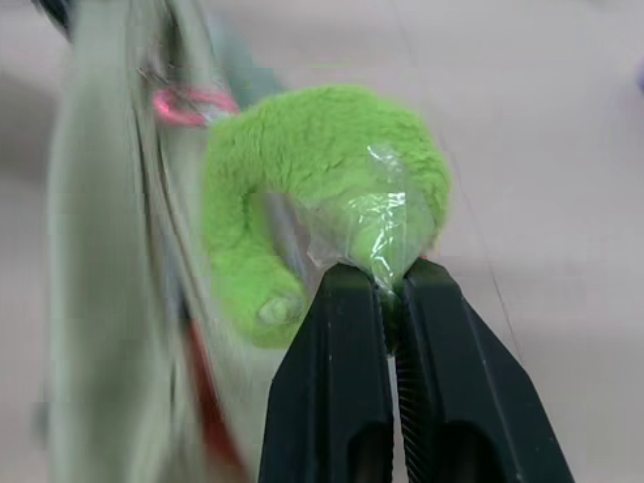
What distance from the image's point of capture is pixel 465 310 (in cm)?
7.6

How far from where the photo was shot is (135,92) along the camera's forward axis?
0.575 feet

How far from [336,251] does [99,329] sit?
0.293ft

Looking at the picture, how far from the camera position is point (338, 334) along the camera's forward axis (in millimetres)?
71

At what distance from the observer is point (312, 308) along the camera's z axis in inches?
3.12

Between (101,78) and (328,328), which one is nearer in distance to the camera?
(328,328)

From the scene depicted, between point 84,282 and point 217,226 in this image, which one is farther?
point 84,282

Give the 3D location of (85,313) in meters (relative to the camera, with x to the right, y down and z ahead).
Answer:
(-0.068, 0.021, 0.149)

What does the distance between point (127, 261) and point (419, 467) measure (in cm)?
11.9

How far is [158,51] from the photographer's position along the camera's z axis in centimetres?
18.2

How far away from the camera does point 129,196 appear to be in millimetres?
164

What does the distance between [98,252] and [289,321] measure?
79 millimetres

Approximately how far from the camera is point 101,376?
0.146 meters

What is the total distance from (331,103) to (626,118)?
397mm

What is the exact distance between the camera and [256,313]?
0.111 metres

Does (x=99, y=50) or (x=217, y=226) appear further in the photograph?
(x=99, y=50)

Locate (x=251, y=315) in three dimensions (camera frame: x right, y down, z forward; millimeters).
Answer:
(-15, 16, 111)
